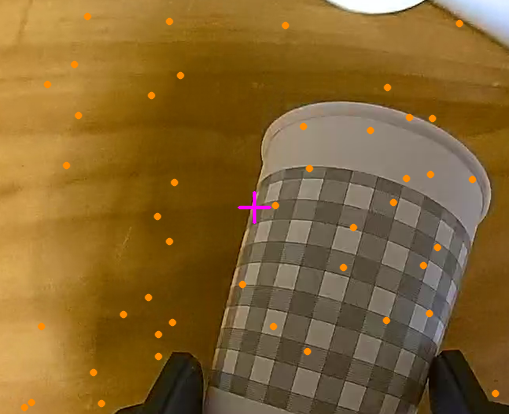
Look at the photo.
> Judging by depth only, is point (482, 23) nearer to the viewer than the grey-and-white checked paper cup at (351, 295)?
no
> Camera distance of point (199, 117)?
~7.1 inches
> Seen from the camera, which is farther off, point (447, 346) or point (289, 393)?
point (447, 346)
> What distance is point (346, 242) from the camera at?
~3.8 inches
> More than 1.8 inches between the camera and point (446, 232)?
yes
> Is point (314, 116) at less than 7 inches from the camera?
yes
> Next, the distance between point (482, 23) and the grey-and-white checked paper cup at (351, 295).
~8.4 inches
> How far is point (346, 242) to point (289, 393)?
~1.3 inches
